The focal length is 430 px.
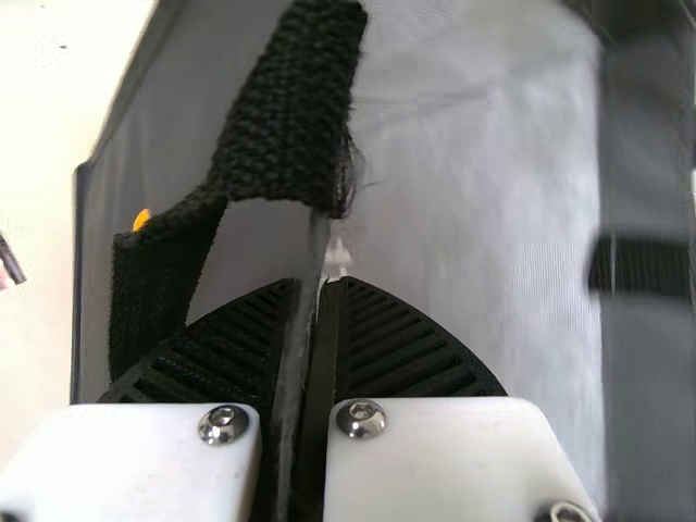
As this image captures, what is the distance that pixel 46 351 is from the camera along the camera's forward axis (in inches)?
16.13

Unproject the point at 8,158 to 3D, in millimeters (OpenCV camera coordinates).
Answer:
(-351, -106, 436)

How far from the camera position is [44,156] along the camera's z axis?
17.83 inches

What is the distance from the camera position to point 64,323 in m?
0.426

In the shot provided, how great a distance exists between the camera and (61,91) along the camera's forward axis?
0.474 meters

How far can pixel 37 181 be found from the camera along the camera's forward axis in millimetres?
446

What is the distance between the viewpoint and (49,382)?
403 millimetres

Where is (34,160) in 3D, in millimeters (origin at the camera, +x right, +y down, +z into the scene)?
(-333, -106, 448)

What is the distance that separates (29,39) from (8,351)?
34.4 centimetres

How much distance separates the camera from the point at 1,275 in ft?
1.352

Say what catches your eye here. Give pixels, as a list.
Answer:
- bag (467, 218)

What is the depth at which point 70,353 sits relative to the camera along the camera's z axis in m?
0.420
